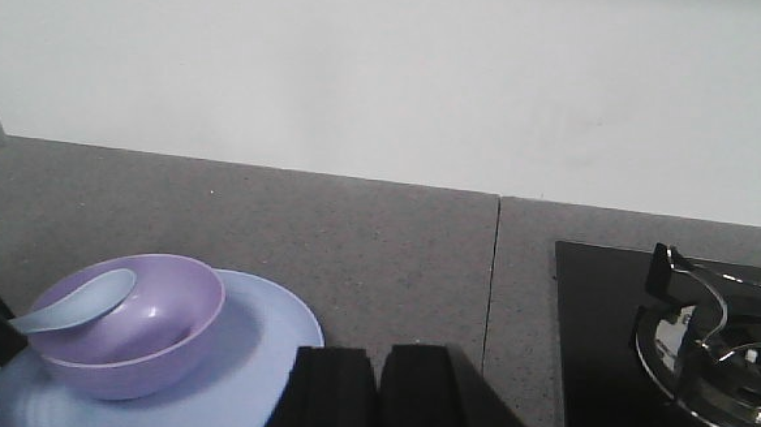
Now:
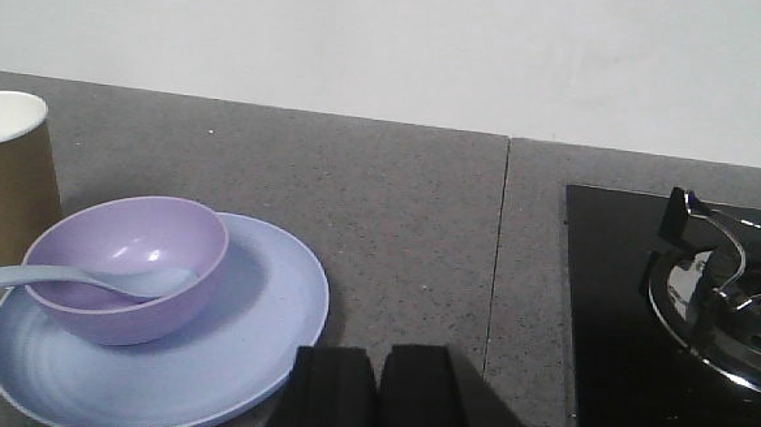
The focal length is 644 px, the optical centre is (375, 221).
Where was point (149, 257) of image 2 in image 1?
[147, 313]
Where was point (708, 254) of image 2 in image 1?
[692, 308]
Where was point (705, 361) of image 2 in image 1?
[693, 413]
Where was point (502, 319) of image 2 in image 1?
[494, 373]
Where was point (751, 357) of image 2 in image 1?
[737, 409]
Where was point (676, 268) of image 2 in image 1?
[663, 322]
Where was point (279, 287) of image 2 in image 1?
[275, 341]
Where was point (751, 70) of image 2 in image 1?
[728, 132]
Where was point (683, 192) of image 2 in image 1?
[666, 247]
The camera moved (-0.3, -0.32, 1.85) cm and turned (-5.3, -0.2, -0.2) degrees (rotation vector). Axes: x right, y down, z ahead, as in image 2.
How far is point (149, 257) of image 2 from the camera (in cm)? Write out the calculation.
Match in image 1: (147, 313)
Lens distortion: small
Corrected for the turn = (147, 313) rotated by (5.3, 0.2, 0.2) degrees = (151, 252)
Shift in y = 252 − 257 = -5 px, too small to triangulate
Estimated depth ≈ 50.4 cm
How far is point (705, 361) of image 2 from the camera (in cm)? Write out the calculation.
Match in image 1: (693, 413)
Lens distortion: small
Corrected for the turn = (693, 413) rotated by (5.3, 0.2, 0.2) degrees = (688, 351)
Shift in x = 688 − 705 = -17 px
Pixels from centre = 688 − 375 = 313 px
Depth = (focal length × move right − pixels from centre × move ahead) / shift = (644 × (-0.3) − 313 × 1.85) / (-17) = (-193.2 − 579.05) / (-17) = -772.25 / (-17) = 45.4 cm
